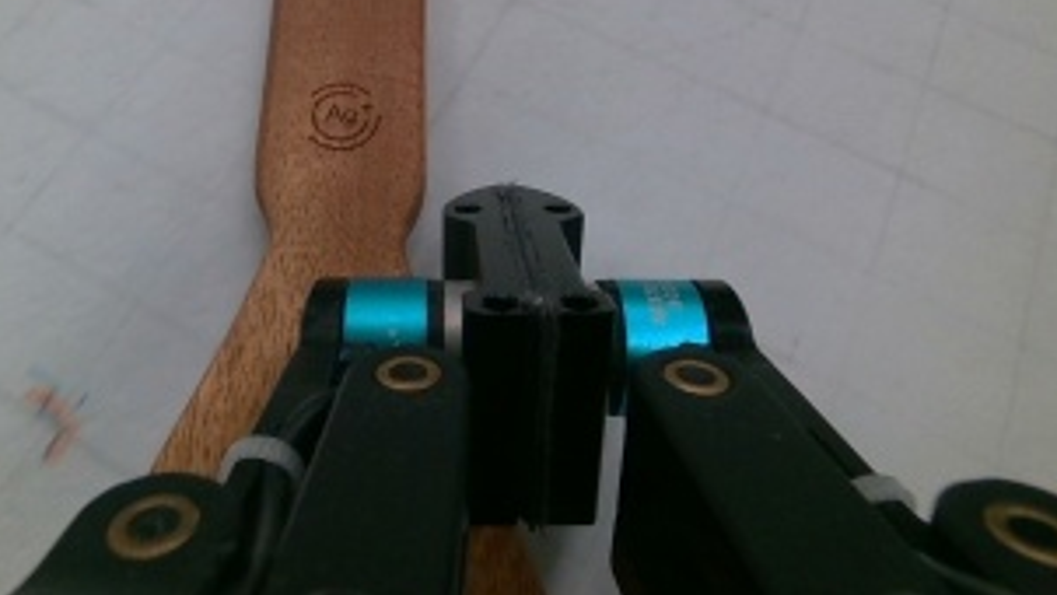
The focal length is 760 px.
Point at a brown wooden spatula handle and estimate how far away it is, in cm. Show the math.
Position in the image: (341, 152)
Edge pixels: (262, 130), (426, 166)
Span in pixels = √((426 - 262)² + (166 - 130)²) = 168 px
Actual span ≈ 2.6 cm
Depth = focal length · actual span / span in pixels = 760 · 2.6 / 168 = 11.8 cm
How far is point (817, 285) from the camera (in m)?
0.117
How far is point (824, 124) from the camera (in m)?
0.129
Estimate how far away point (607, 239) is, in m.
0.118
